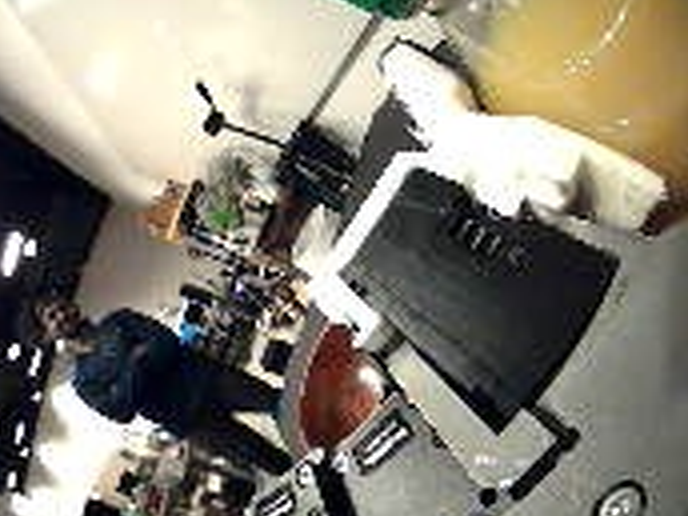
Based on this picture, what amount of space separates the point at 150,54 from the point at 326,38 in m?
0.706

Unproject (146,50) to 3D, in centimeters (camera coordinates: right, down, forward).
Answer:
(-67.8, -78.7, 83.3)

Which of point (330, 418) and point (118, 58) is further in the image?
point (118, 58)

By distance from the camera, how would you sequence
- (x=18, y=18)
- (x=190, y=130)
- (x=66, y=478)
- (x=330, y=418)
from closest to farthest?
(x=330, y=418) < (x=18, y=18) < (x=190, y=130) < (x=66, y=478)

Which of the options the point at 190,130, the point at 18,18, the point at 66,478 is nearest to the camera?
the point at 18,18

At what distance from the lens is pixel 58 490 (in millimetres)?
3421

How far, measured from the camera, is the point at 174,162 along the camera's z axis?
2025 mm

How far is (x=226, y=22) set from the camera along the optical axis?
0.690m

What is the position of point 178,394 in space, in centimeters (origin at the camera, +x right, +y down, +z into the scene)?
(-67.9, 61.4, 115.6)

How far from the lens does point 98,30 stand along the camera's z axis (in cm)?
71.5

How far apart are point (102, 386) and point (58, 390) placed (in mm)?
5480

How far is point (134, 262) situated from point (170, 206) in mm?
3827

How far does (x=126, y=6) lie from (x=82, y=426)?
6.562 meters

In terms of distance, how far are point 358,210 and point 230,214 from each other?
870mm

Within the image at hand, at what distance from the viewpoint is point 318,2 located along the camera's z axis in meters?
0.595

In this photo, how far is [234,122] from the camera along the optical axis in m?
1.262

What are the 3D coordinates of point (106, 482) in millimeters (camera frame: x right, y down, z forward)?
(-3469, 3840, 3350)

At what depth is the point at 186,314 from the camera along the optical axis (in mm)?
4709

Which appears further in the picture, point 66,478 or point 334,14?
point 66,478

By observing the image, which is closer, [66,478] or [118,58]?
[118,58]

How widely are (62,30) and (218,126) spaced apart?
2.735 feet

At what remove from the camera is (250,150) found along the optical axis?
4.933ft

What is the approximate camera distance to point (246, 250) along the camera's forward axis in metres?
1.772
